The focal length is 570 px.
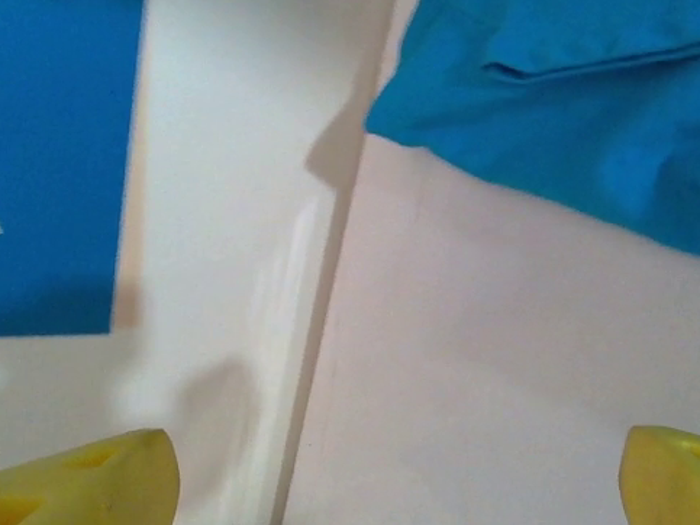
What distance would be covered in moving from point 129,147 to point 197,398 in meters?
0.174

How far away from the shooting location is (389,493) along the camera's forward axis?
313mm

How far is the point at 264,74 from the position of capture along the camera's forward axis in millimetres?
337

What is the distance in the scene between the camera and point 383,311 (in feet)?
1.060

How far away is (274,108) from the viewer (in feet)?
1.138

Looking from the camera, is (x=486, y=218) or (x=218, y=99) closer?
(x=486, y=218)

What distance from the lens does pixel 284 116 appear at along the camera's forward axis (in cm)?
35.1

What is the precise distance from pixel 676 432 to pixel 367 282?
0.849 ft

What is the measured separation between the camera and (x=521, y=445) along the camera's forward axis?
0.755 ft

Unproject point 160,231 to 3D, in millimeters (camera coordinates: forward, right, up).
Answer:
(345, -112, 19)

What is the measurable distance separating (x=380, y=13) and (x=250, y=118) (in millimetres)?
104

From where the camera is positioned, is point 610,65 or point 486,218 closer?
point 610,65

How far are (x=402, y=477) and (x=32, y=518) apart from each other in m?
0.257

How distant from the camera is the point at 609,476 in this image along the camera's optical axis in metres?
0.193

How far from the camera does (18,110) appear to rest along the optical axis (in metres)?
0.293

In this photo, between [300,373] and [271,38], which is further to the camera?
[300,373]

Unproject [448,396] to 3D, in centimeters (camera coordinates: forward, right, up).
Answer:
(27.1, 4.7, -6.4)

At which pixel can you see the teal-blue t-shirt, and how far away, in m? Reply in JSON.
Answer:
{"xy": [648, 44], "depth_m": 0.164}
